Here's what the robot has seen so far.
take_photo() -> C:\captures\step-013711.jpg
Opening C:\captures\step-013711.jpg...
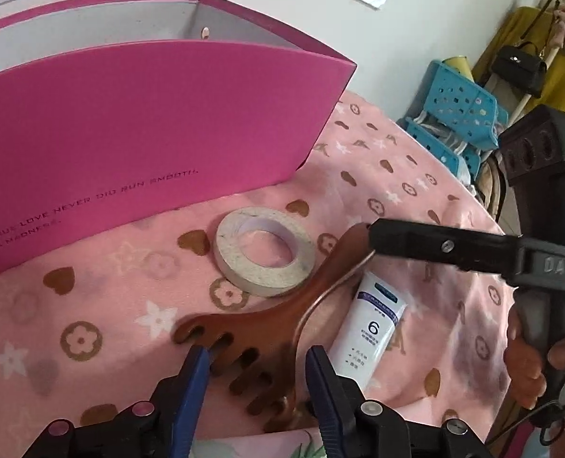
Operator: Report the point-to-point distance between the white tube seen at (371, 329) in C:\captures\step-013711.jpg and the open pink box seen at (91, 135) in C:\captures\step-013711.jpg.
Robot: 15.8 centimetres
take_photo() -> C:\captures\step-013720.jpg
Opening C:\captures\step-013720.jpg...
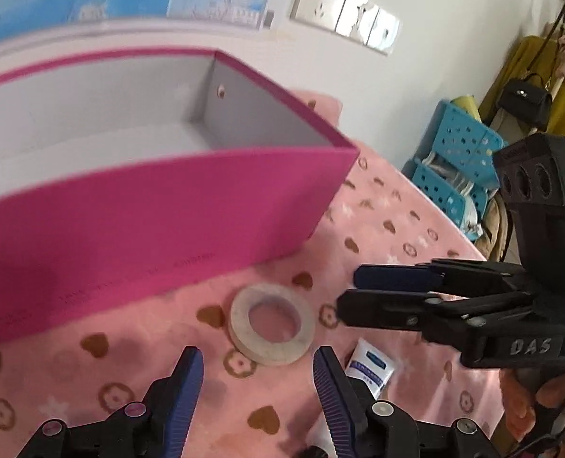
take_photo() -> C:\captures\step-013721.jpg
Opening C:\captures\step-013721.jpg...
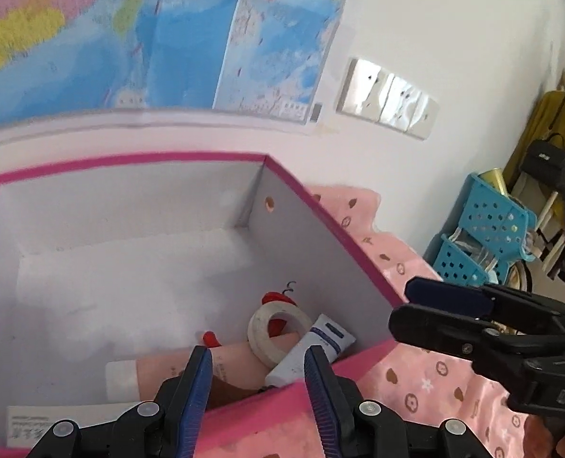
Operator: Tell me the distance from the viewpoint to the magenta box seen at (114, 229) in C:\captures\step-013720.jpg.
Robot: 12.1 centimetres
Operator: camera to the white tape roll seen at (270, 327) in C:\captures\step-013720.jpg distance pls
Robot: 18.7 centimetres
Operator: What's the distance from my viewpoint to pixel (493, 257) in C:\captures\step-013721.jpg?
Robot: 69.2 centimetres
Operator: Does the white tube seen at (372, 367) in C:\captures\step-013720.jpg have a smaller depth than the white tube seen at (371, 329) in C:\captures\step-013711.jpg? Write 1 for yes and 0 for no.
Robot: 0
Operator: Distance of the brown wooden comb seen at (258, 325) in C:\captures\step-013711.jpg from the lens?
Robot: 13.1 centimetres
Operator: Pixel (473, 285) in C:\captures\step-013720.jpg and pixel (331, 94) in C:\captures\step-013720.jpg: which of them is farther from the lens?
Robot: pixel (331, 94) in C:\captures\step-013720.jpg
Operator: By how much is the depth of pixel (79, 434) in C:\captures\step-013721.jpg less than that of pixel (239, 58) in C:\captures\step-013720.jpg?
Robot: 31.2 centimetres
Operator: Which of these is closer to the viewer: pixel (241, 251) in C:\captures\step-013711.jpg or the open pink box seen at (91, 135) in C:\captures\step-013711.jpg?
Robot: the open pink box seen at (91, 135) in C:\captures\step-013711.jpg
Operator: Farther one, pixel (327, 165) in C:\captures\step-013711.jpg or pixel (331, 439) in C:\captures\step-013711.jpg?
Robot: pixel (327, 165) in C:\captures\step-013711.jpg
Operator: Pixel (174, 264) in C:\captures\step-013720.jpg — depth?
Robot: 16.8 centimetres
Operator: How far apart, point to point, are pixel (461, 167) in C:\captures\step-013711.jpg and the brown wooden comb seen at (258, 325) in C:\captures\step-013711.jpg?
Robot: 88.1 centimetres
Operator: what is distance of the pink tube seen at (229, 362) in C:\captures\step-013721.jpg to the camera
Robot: 18.8 centimetres
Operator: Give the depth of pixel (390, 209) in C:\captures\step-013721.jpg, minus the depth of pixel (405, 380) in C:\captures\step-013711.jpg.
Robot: 46.0 centimetres
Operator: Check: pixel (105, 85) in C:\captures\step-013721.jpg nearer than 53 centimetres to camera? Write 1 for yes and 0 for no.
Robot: 1
